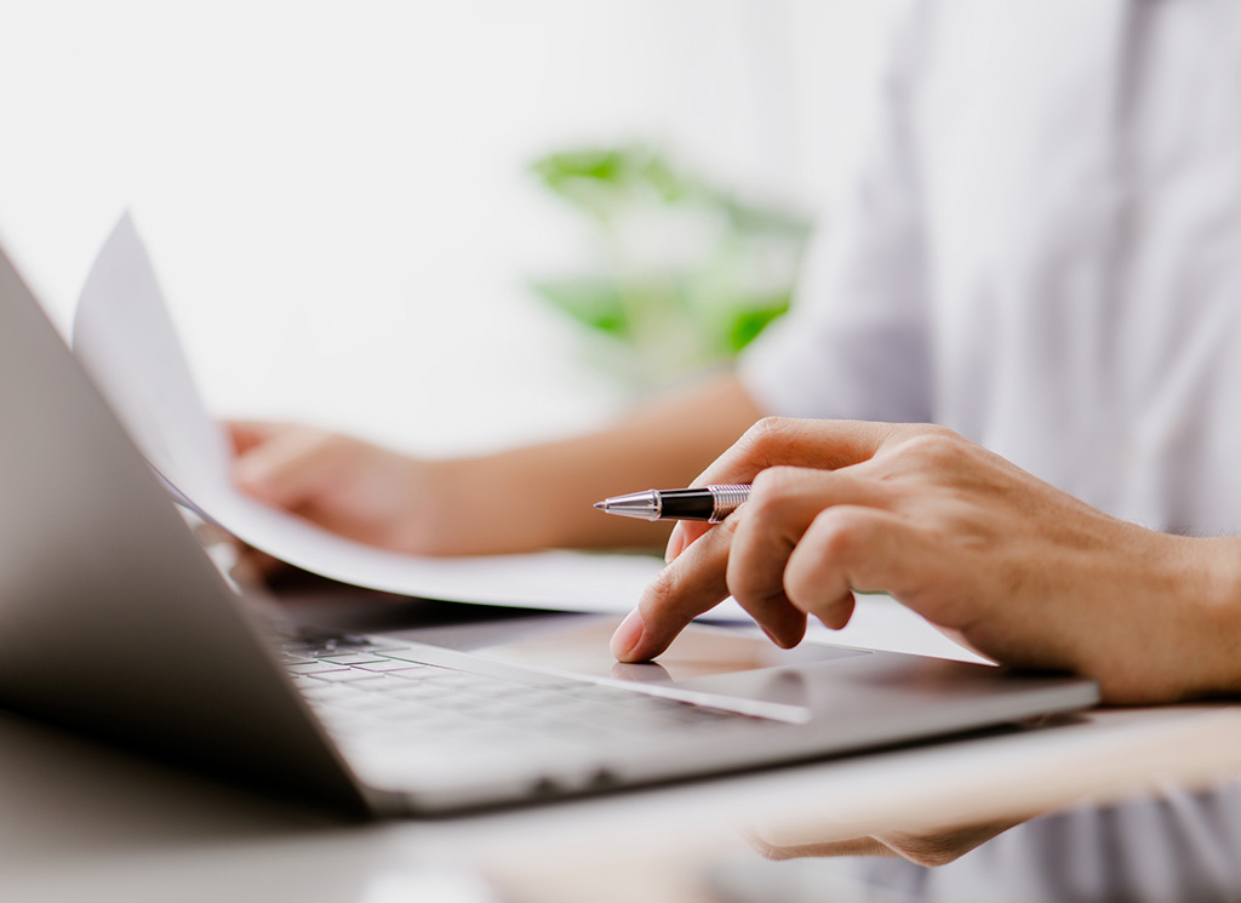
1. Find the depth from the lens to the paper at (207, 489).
60.4 cm
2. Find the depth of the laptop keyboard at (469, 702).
39.8 cm
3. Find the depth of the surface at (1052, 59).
85.9 cm
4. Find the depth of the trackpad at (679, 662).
45.2 cm
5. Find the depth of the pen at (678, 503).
45.5 cm
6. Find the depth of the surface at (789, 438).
46.2 cm
